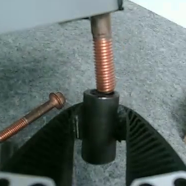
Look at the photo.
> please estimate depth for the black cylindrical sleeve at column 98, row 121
About 11.1 cm
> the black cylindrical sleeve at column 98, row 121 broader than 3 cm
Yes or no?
No
